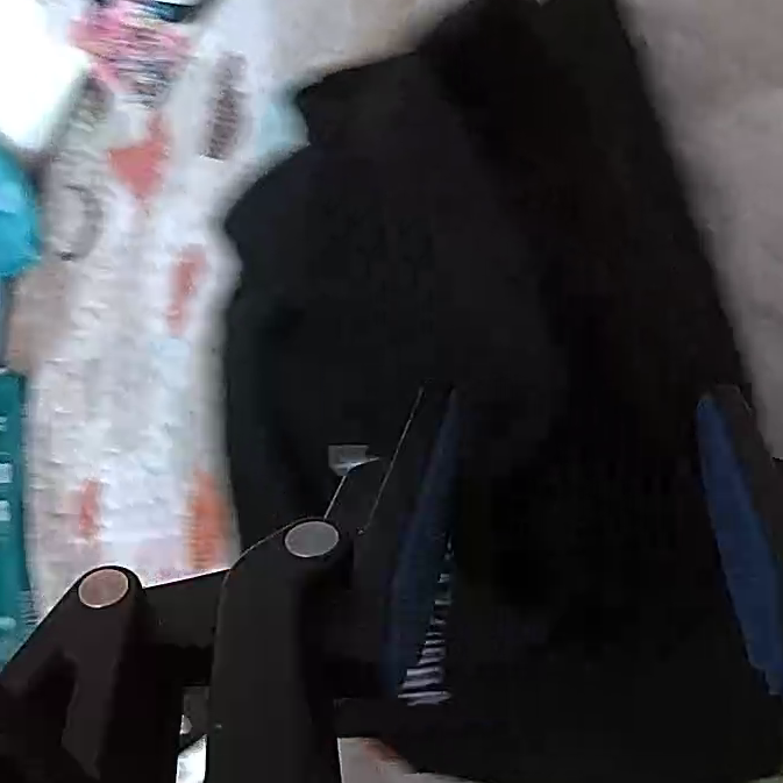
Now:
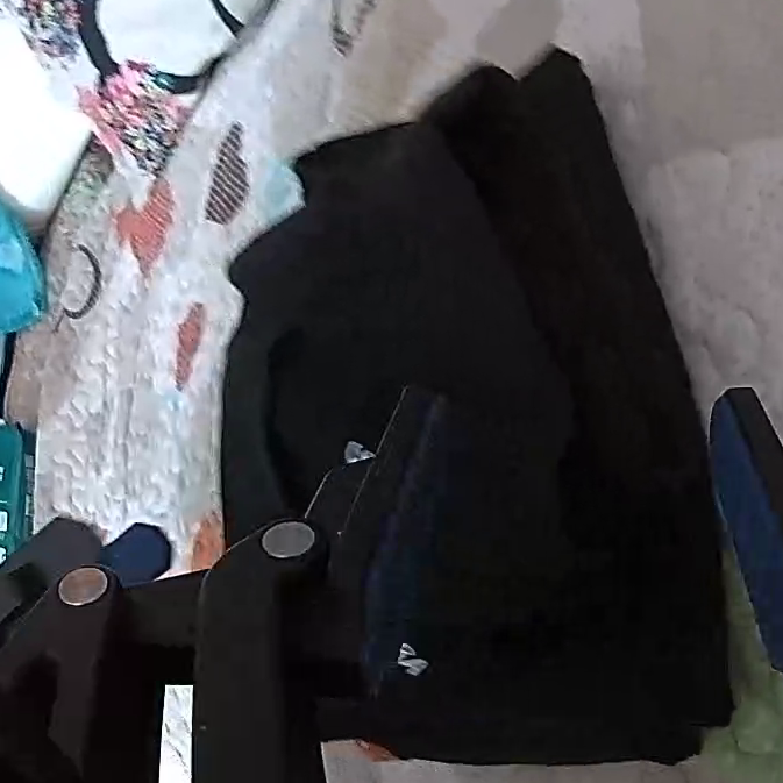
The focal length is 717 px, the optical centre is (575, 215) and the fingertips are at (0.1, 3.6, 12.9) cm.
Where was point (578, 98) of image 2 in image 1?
[623, 24]
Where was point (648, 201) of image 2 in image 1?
[702, 146]
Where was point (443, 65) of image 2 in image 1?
out of view
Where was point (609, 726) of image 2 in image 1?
[647, 758]
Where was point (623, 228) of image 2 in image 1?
[659, 177]
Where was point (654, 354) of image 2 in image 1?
[697, 327]
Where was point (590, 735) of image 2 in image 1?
[627, 765]
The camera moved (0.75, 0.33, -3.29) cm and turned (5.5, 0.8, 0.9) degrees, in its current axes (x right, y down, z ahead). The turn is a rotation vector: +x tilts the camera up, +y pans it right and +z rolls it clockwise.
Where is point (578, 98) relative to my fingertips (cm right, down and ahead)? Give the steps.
In image 1: (623, 24)
Lens distortion: small
Without the rotation = (623, 24) rotated by (-5.5, -0.8, -0.9) degrees = (610, 96)
Disparity in x = 610 − 578 = 32 px
Pixels from centre = 610 − 575 = 35 px
Depth = (focal length × move right − pixels from centre × move ahead) ÷ disparity = (717 × 0.75 − 35 × (-3.29)) ÷ 32 = (537.75 − (-115.15)) ÷ 32 = 652.9 ÷ 32 = 20.4 cm
Right of the camera = (x − centre x) × depth ÷ focal length = (578 − 575) × 20.4 ÷ 717 = 0.1 cm
Down from the camera = (y − centre y) × depth ÷ focal length = (98 − 215) × 20.4 ÷ 717 = -3.3 cm
From the fingertips = (right, down, depth) − fingertips = (0.1, -3.3, 20.4) − (0.1, 3.6, 12.9) = (0.0, -6.9, 7.5) cm
If I closed now, would that point be between the fingertips? no
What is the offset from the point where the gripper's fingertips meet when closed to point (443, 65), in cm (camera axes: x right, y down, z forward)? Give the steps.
In image 1: out of view, so can't triangulate
Depth by eye ≈ 29.9 cm
Right of the camera ≈ -5.6 cm
Down from the camera ≈ -6.4 cm
From the fingertips = (right, down, depth) − fingertips = (-5.6, -6.4, 29.9) − (0.1, 3.6, 12.9) = (-5.7, -10.0, 17.0) cm
If I closed now, would that point be between the fingertips? no
